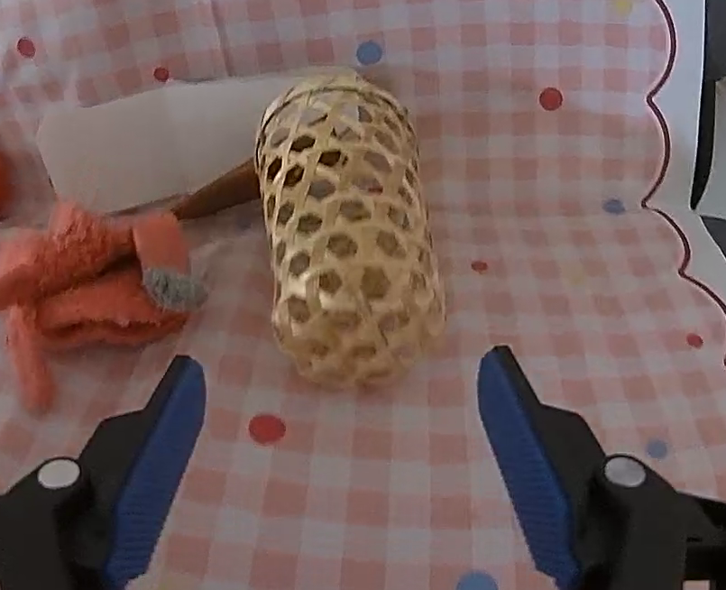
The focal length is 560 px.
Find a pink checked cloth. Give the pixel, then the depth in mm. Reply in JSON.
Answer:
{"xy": [341, 524], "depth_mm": 191}

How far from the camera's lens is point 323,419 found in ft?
0.73

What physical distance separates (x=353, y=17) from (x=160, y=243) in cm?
16.6

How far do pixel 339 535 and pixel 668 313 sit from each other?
0.657ft

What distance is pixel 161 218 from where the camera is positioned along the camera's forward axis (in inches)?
9.90

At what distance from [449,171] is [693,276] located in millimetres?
167

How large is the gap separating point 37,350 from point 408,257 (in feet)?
0.54

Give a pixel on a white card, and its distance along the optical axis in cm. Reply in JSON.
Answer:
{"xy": [151, 150], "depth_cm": 32.9}

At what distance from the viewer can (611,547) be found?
67 millimetres

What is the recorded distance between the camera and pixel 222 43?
0.965ft

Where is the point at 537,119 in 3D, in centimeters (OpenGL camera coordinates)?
(11.0, 10.7, -32.3)

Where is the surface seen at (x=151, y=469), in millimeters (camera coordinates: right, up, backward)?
(-35, -30, -86)

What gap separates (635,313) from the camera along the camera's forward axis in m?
0.27

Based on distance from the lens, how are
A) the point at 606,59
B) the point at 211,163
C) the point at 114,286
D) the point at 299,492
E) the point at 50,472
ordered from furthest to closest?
the point at 211,163 → the point at 606,59 → the point at 114,286 → the point at 299,492 → the point at 50,472

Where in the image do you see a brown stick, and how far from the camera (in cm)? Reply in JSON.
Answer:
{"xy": [219, 195], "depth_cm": 32.9}

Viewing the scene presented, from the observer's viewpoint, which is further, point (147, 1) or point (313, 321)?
point (147, 1)

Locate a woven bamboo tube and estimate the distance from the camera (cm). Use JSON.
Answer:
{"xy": [345, 235], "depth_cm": 20.6}

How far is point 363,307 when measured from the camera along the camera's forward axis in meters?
0.20

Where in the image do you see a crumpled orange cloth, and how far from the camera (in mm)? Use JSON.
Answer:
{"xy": [79, 276], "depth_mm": 238}

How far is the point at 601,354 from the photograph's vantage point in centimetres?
25.0

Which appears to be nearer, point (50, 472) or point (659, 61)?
point (50, 472)

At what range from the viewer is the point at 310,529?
18.8 cm
